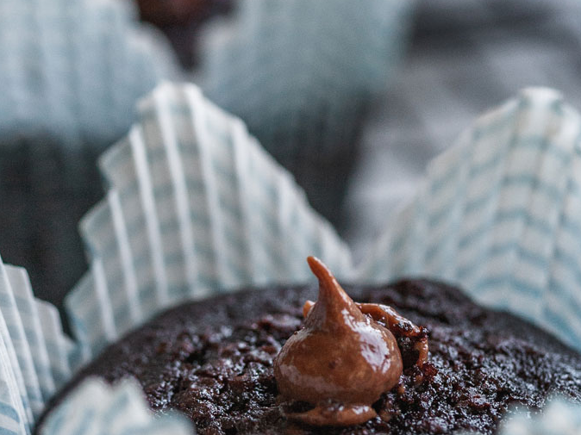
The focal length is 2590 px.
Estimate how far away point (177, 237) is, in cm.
33.0
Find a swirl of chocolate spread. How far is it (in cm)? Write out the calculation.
Position in the image: (342, 357)
Edge pixels: (315, 424), (362, 305)
Size in the image = sqrt((362 - 315)**2 + (424 - 305)**2) = 128 px
Real size ~ 1.4 cm
Distance = focal length * real size / size in the image = 2590 * 1.4 / 128 = 28.3 cm
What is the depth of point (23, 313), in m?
0.308
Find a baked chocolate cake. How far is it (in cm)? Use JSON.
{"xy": [346, 391], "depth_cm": 28.8}
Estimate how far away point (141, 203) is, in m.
0.327
